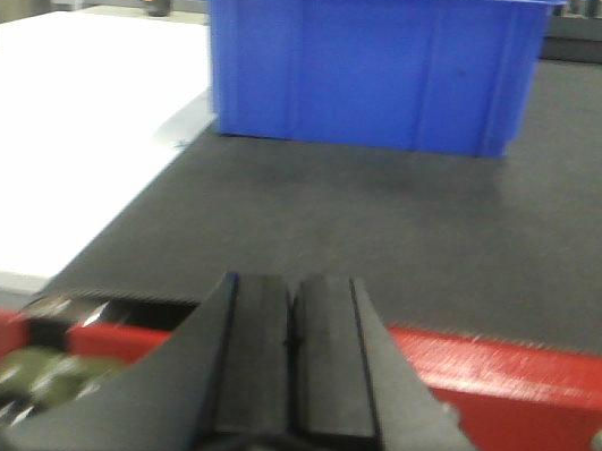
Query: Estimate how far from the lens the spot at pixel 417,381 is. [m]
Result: 0.09 m.
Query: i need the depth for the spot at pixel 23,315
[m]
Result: 0.33 m.
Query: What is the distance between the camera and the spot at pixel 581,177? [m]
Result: 0.57 m.
